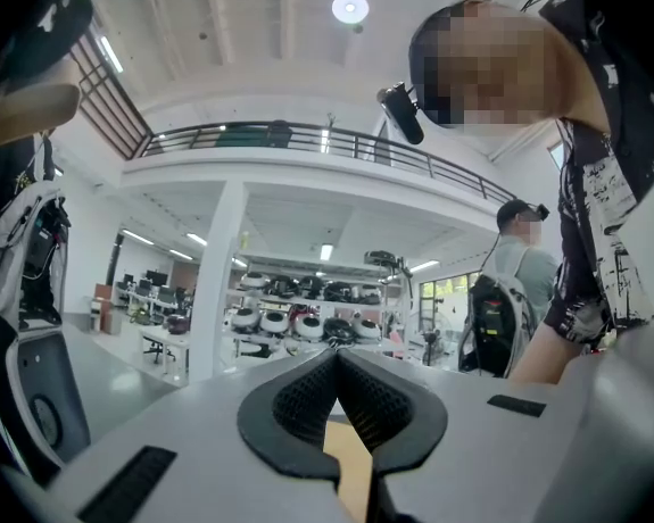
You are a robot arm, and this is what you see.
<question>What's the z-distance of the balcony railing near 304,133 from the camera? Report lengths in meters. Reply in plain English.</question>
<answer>Roughly 2.25 meters.</answer>
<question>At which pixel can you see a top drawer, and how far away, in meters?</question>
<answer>This image doesn't seem to have a top drawer in it.</answer>
